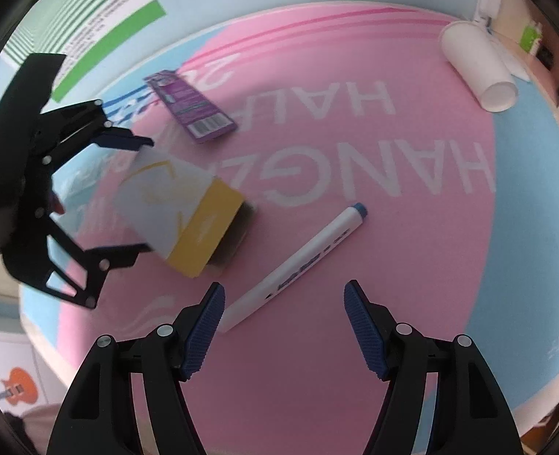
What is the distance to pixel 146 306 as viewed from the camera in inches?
6.14

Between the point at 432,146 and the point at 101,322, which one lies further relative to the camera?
the point at 101,322

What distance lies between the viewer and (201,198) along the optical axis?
0.410ft

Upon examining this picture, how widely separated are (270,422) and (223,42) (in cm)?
44.4

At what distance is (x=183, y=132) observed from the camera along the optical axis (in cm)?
19.8

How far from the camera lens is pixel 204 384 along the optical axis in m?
0.128

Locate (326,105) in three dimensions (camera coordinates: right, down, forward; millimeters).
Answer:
(38, -101, 165)

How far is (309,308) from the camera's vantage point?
0.420ft

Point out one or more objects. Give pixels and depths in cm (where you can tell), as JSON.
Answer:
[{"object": "paper cup", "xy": [479, 75]}, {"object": "marker", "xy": [296, 264], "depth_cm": 13.6}]

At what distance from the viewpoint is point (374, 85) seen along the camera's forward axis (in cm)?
16.1

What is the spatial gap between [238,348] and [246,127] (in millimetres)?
171

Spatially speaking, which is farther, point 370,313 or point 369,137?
point 369,137

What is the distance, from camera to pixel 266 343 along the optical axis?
0.419 ft

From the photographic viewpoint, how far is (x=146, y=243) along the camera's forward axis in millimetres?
141

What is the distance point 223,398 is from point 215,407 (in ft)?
0.044

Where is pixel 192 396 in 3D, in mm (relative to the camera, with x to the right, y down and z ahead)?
(-68, 130, 127)

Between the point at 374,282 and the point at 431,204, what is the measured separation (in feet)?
0.215
